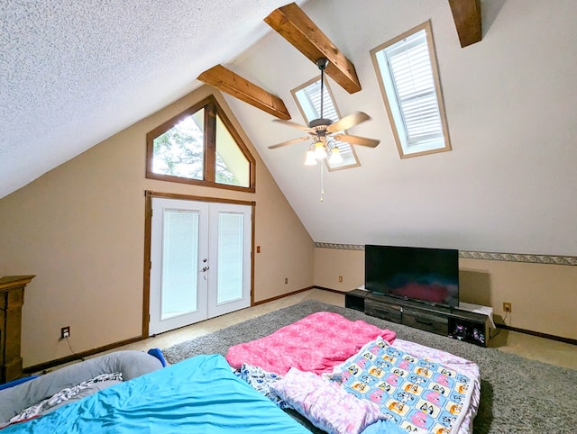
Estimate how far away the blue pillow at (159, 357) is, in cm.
236.7
